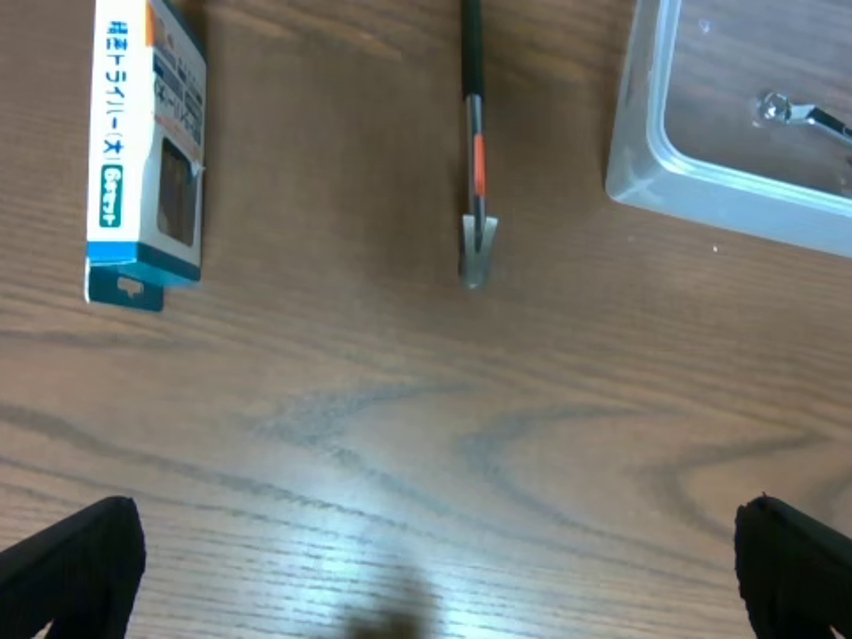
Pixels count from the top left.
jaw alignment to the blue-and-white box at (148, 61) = left 14 centimetres, up 6 centimetres
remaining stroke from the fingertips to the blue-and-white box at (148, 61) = 20 centimetres
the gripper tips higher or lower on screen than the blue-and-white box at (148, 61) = lower
